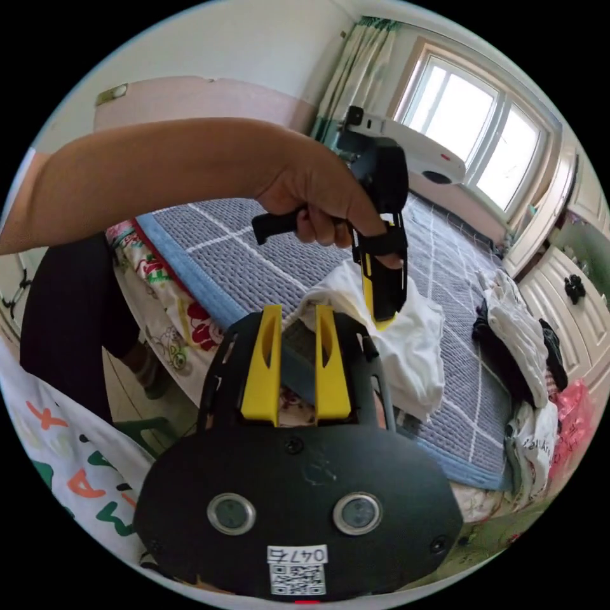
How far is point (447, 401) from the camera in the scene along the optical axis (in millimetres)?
177

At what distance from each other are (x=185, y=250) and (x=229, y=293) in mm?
102

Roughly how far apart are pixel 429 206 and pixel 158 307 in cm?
176.1

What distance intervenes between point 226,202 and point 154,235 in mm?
167

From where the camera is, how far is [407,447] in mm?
42

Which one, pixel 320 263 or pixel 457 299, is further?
pixel 457 299

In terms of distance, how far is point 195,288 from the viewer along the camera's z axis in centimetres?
17.1

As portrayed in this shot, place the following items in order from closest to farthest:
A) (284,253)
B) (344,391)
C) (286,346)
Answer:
(344,391) < (286,346) < (284,253)

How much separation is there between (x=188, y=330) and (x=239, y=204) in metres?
0.282

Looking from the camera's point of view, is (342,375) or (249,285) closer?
(342,375)

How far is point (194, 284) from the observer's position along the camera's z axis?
6.81 inches

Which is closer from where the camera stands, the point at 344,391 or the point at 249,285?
the point at 344,391

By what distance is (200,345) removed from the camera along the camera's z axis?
154 millimetres

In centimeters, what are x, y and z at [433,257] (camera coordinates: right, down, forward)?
(39.0, -16.0, 45.6)

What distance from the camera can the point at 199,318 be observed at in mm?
164

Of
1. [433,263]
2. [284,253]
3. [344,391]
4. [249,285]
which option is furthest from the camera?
[433,263]

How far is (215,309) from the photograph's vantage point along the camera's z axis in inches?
6.55

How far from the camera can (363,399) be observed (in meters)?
0.063

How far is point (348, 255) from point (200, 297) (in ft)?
0.811

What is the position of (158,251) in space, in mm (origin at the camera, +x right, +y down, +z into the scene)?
(-199, -77, 183)

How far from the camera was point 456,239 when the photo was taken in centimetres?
77.1

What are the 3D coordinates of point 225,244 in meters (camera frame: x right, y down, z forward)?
(-0.116, -0.091, 0.230)

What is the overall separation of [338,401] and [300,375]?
0.326 feet
